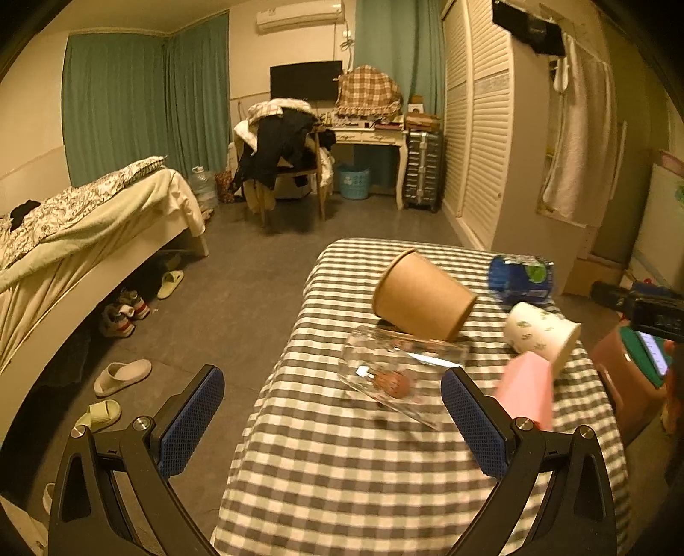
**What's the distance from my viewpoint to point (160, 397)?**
Approximately 0.730 meters.

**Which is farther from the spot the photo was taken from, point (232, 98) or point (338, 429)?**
Point (232, 98).

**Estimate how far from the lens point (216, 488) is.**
Approximately 0.511 meters.

